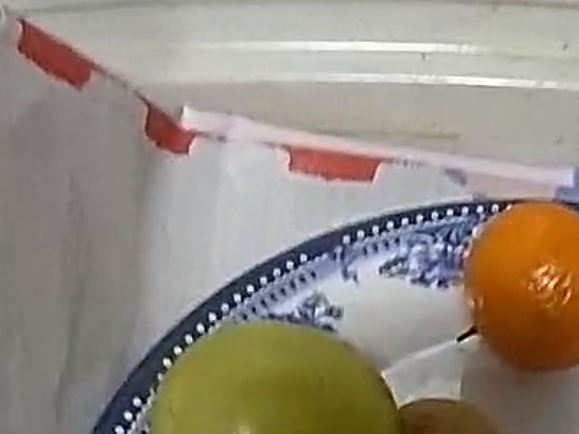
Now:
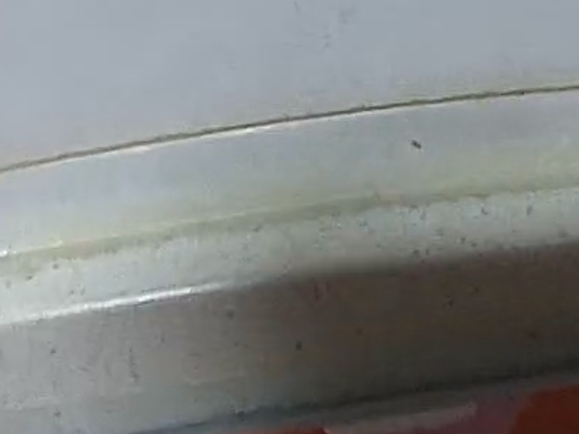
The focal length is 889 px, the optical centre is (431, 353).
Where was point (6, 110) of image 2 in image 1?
out of view
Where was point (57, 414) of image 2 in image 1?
out of view
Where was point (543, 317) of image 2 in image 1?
out of view
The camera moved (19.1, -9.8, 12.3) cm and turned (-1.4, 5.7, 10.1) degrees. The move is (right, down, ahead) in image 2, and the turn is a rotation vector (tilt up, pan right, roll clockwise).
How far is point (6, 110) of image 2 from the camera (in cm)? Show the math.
Match in image 1: out of view, so can't triangulate
Estimated depth ≈ 12.1 cm
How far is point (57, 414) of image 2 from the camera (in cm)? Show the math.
Match in image 1: out of view, so can't triangulate
Estimated depth ≈ 15.0 cm
